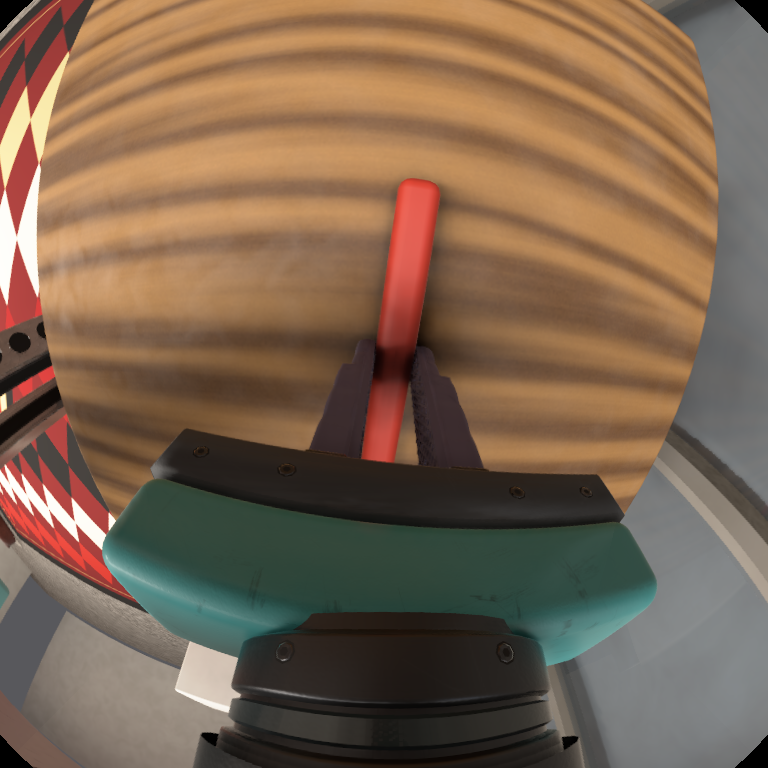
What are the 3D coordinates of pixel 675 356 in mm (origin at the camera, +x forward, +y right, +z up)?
(214, 288, 27)

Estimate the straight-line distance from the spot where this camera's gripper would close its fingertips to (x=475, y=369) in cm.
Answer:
5.9

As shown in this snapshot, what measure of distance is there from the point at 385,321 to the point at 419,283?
0.030 meters

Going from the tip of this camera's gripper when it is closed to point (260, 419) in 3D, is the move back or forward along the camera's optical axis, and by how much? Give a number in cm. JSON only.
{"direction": "forward", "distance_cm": 2.0}

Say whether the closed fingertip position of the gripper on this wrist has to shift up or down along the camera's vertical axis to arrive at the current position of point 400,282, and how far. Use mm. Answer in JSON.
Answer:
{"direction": "up", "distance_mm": 42}

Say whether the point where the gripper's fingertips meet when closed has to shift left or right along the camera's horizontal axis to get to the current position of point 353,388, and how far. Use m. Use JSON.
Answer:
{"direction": "left", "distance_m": 0.019}

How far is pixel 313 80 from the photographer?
131 mm

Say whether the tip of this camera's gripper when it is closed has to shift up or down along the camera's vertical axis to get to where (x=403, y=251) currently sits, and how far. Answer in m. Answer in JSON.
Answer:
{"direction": "up", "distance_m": 0.059}

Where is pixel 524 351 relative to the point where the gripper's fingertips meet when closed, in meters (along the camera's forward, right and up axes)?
(0.003, 0.096, 0.007)

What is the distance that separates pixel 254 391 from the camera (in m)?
0.218

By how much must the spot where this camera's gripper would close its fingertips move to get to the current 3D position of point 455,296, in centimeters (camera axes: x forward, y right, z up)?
(-1.3, 4.0, 4.1)

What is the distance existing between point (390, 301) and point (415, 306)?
0.049 ft

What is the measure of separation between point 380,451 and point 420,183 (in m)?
0.176

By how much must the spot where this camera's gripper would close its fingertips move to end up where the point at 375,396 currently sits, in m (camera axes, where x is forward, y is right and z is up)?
(-0.004, -0.012, -0.024)

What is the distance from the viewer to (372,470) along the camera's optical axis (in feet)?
0.248

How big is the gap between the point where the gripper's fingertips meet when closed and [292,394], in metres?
0.077

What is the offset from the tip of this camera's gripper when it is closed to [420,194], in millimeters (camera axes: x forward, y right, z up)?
(-55, 14, 90)

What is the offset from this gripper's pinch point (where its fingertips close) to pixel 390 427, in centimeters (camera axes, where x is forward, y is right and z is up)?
(0.4, -0.2, -4.6)

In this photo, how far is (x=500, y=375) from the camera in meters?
0.218

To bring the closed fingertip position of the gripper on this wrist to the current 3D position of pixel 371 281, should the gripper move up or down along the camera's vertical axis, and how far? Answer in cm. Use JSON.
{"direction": "up", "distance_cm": 4.8}
